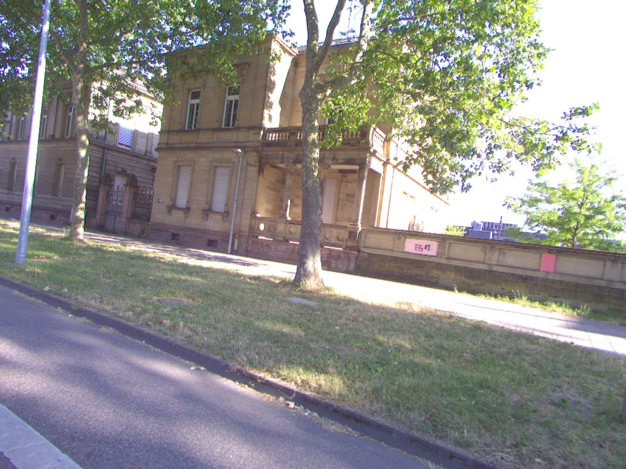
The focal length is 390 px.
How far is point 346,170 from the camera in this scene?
17.0 meters

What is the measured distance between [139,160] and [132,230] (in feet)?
26.9

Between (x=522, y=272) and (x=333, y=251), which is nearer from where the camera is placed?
(x=522, y=272)

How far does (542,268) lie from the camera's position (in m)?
11.6

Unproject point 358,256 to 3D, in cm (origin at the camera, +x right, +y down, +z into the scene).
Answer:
(170, 79, 1447)

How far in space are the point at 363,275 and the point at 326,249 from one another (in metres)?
1.77

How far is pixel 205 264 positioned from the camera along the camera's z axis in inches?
465

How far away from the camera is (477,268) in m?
12.5

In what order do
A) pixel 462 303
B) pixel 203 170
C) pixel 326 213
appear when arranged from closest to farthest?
pixel 462 303, pixel 326 213, pixel 203 170

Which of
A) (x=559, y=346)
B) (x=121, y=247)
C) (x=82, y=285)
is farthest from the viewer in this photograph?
(x=121, y=247)

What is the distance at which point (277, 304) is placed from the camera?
23.8 ft

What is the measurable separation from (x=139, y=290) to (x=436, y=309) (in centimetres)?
621

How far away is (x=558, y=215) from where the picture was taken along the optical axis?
16108mm

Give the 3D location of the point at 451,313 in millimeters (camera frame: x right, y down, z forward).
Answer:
(2817, 1555, 7880)

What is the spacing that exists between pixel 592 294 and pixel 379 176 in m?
8.22

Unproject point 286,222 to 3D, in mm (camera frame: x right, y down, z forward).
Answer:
(-1106, -483, 16148)

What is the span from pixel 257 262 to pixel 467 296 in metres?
7.61

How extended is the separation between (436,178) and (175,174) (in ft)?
49.5

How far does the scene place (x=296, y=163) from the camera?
53.0 feet

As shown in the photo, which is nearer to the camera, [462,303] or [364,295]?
[364,295]

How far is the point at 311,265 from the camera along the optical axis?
29.7 ft

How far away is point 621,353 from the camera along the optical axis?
6510mm

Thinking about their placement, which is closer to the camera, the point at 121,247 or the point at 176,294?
the point at 176,294
